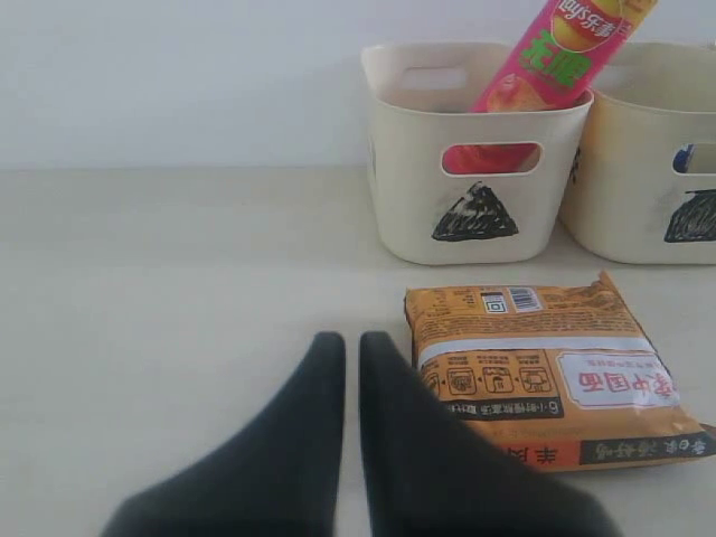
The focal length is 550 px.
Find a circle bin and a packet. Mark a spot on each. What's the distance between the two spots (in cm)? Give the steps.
Circle bin: pixel (632, 209), depth ≈ 46.1 cm
Packet: pixel (553, 371), depth ≈ 32.0 cm
Offset in the image plane ≈ 15.4 cm
Depth offset = 46.1 − 32.0 = 14.1 cm
Straight-line distance = √(offset in the image plane² + depth offset²) = √(15.4² + 14.1²) = 20.9 cm
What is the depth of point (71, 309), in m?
0.436
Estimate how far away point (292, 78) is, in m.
0.623
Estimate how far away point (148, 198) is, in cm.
60.2
